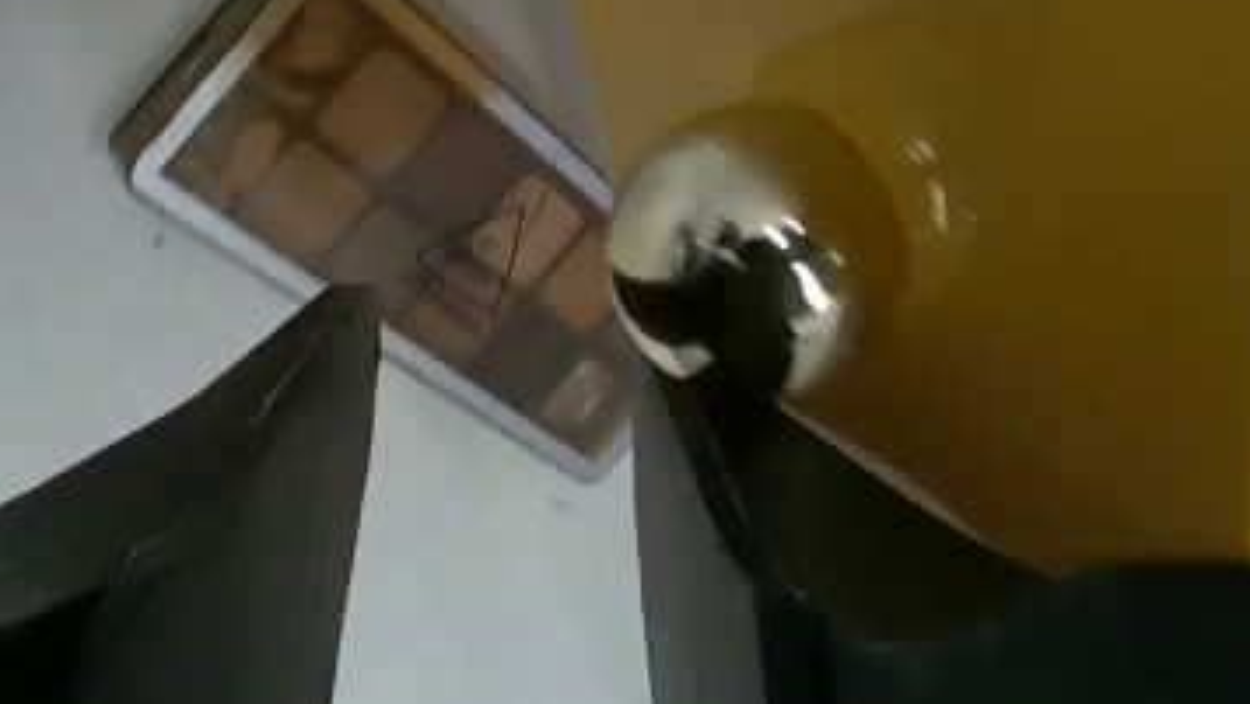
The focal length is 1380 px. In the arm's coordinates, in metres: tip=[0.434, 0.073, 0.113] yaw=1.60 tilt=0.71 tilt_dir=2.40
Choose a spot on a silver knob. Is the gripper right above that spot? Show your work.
Silver knob: pixel (716, 292)
Spot straight below the gripper: (247, 83)
Offset right in the picture: about 0.002 m
Offset up in the picture: about 0.018 m (measured in the arm's xy plane; from this camera angle, the point appears below the landing spot)
Picture right, in the arm's axes = (cos(yaw), sin(yaw)) = (cos(1.60), sin(1.60)) = (-0.029, 1.000)
Picture up, in the arm's axes = (-sin(yaw), cos(yaw)) = (-1.000, -0.029)
Move = offset right * picture right + offset up * picture up = 0.002 * (-0.029, 1.000) + 0.018 * (-1.000, -0.029) = (-0.018, 0.001) m
Target = tip + move = (0.434, 0.073) + (-0.018, 0.001) = (0.416, 0.074) m
Distance to move = sqrt((-0.018)^2 + 0.001^2) = 0.018 m
Lined up (within 0.02 m)? 0.018 < 0.02, so yes
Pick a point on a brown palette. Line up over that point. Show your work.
Brown palette: pixel (327, 138)
Spot straight below the gripper: (247, 83)
Offset right in the picture: about 0.014 m
Offset up in the picture: about -0.013 m
Picture right, in the arm's axes = (cos(yaw), sin(yaw)) = (cos(1.60), sin(1.60)) = (-0.029, 1.000)
Picture up, in the arm's axes = (-sin(yaw), cos(yaw)) = (-1.000, -0.029)
Move = offset right * picture right + offset up * picture up = 0.014 * (-0.029, 1.000) + (-0.013) * (-1.000, -0.029) = (0.013, 0.014) m
Target = tip + move = (0.434, 0.073) + (0.013, 0.014) = (0.447, 0.087) m
Distance to move = sqrt(0.013^2 + 0.014^2) = 0.019 m
Lined up before moving (within 0.02 m)? 0.019 < 0.02, so yes
